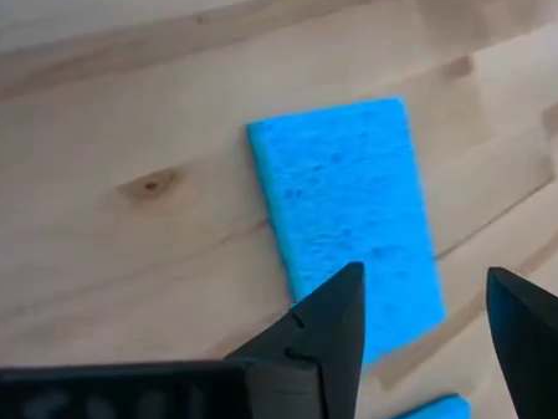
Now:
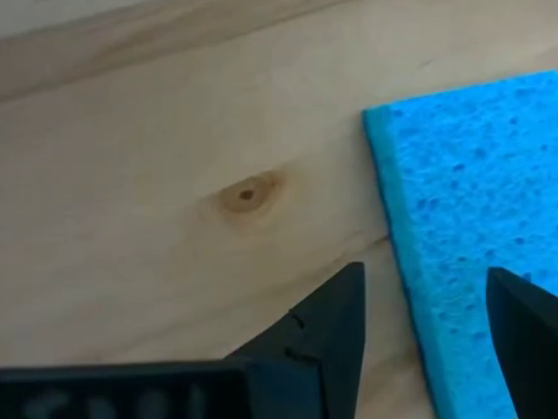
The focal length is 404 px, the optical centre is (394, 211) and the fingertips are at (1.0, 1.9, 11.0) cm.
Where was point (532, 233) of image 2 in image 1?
[379, 221]
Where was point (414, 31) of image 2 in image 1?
[289, 66]
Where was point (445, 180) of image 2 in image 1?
[307, 177]
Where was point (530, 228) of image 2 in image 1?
[377, 217]
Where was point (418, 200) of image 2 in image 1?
[285, 191]
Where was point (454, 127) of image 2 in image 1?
[315, 138]
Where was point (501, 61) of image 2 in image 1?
[361, 89]
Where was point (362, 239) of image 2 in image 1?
[246, 222]
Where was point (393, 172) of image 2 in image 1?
[269, 170]
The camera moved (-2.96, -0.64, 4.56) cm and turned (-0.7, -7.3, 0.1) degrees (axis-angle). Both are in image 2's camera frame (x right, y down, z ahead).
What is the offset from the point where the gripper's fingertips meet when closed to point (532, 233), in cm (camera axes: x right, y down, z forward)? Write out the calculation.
Same point in image 1: (379, 221)
Lens distortion: small
Without the rotation = (379, 221) rotated by (0.7, 7.3, -0.1) degrees = (431, 216)
Shift in x = 431 - 532 = -101 px
Pixels from centre = 431 - 394 = 37 px
Depth = (focal length × move right - pixels from centre × move ahead) / shift = (404 × (-2.96) - 37 × 4.56) / (-101) = (-1195.84 - 168.72) / (-101) = -1364.56 / (-101) = 13.5 cm
Right of the camera = (x - centre x) × depth / focal length = (532 - 394) × 13.5 / 404 = 4.6 cm
Down from the camera = (y - centre y) × depth / focal length = (233 - 211) × 13.5 / 404 = 0.7 cm
Offset = (right, down, depth) - fingertips = (4.6, 0.7, 13.5) - (1.0, 1.9, 11.0) = (3.6, -1.2, 2.5) cm
Between the fingers? no
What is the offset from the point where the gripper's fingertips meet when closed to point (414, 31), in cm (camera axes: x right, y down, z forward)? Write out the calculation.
Same point in image 1: (289, 66)
Lens distortion: small
Without the rotation = (289, 66) rotated by (0.7, 7.3, -0.1) degrees = (342, 64)
Shift in x = 342 - 414 = -72 px
Pixels from centre = 342 - 394 = -52 px
Depth = (focal length × move right - pixels from centre × move ahead) / shift = (404 × (-2.96) - (-52) × 4.56) / (-72) = (-1195.84 - (-237.12)) / (-72) = -958.72 / (-72) = 13.3 cm
Right of the camera = (x - centre x) × depth / focal length = (414 - 394) × 13.3 / 404 = 0.7 cm
Down from the camera = (y - centre y) × depth / focal length = (31 - 211) × 13.3 / 404 = -5.9 cm
Offset = (right, down, depth) - fingertips = (0.7, -5.9, 13.3) - (1.0, 1.9, 11.0) = (-0.3, -7.8, 2.3) cm
Between the fingers? no
